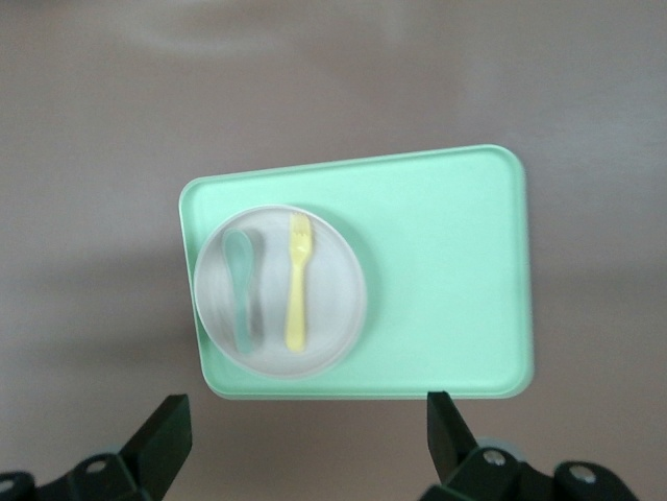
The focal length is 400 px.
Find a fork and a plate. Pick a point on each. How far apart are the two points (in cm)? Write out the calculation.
Fork: at (298, 282), depth ≈ 45.9 cm
Plate: at (334, 292), depth ≈ 45.6 cm
Difference in the image plane ≈ 4.2 cm
Depth difference = 45.9 - 45.6 = 0.3 cm
Straight-line distance = √(difference in the image plane² + depth difference²) = √(4.2² + 0.3²) = 4.2 cm
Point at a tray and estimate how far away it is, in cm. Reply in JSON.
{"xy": [448, 270], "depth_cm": 42.9}
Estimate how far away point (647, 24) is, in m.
0.37
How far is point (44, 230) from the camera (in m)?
0.53
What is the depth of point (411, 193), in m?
0.43
